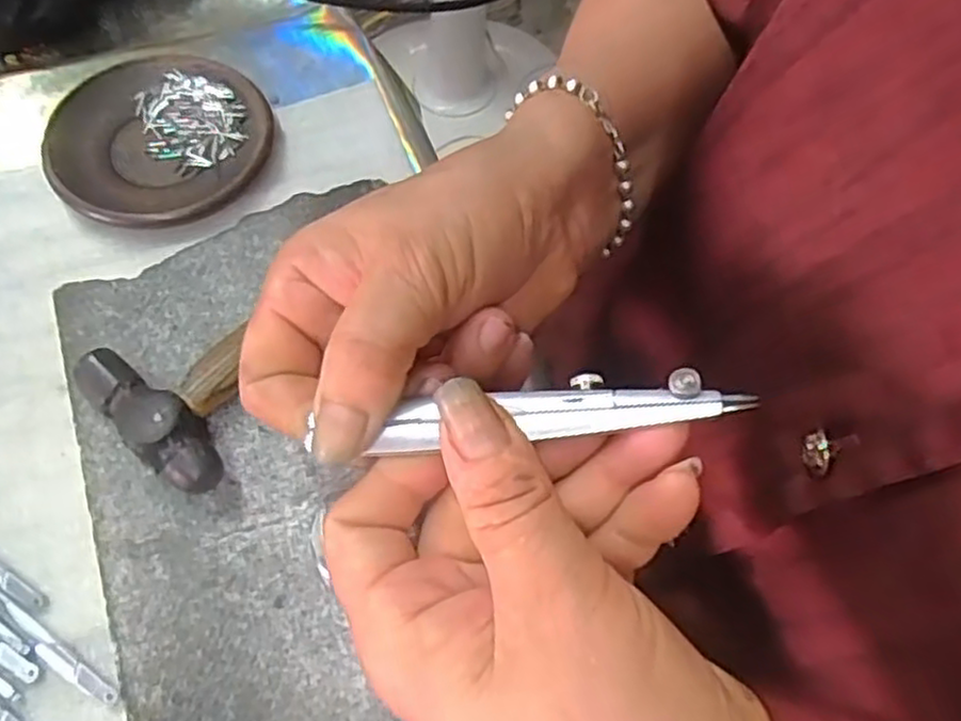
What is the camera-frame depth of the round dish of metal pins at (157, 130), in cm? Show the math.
Edge pixels: (40, 145), (274, 143)
Actual span across the line of sight ~ 12.1 cm
Span in pixels = sqrt((274 - 40)**2 + (145 - 143)**2) = 234 px
Focal length ~ 750 px
Distance from the camera = focal length * actual span / span in pixels = 750 * 12.1 / 234 = 38.8 cm
